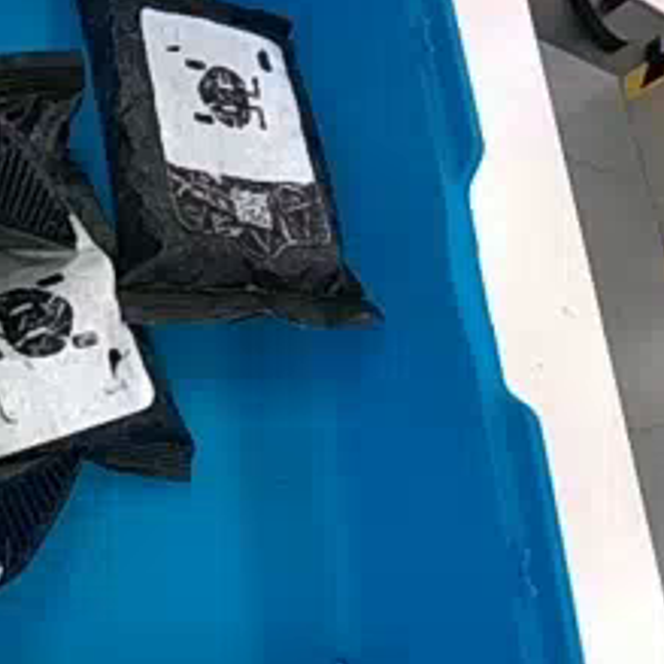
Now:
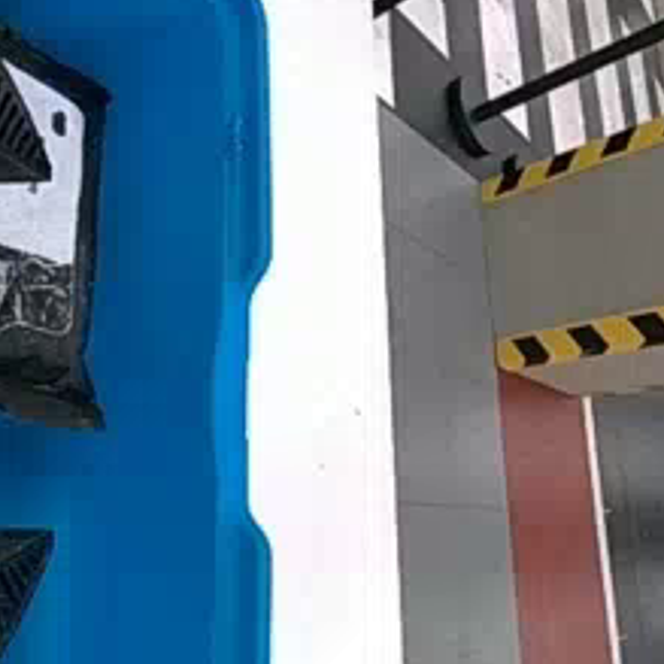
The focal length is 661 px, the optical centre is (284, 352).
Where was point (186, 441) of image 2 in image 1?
[439, 333]
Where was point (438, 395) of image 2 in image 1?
[610, 314]
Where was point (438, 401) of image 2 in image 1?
[611, 320]
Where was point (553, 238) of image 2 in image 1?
out of view
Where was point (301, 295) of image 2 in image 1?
[492, 200]
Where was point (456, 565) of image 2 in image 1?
[659, 490]
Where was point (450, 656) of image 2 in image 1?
out of view
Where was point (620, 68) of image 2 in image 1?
out of view
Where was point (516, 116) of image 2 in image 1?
out of view
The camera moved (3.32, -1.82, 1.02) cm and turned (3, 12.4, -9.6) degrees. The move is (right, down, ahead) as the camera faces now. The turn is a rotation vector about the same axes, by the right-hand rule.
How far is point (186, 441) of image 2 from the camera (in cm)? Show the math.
In image 1: (439, 333)
Lens distortion: small
Without the rotation = (439, 333) rotated by (-3, -12.4, 9.6) degrees = (292, 381)
Parallax in x = 292 - 186 = 106 px
Pixels from centre = 292 - 284 = 8 px
Depth = (focal length × move right - pixels from centre × move ahead) / parallax = (661 × 3.32 - 8 × 1.02) / 106 = (2194.52 - 8.16) / 106 = 2186.36 / 106 = 20.6 cm
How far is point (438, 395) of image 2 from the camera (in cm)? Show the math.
In image 1: (610, 314)
Lens distortion: small
Without the rotation = (610, 314) rotated by (-3, -12.4, 9.6) degrees = (446, 389)
Parallax in x = 446 - 438 = 8 px, too small to triangulate
Depth ≈ 190.5 cm
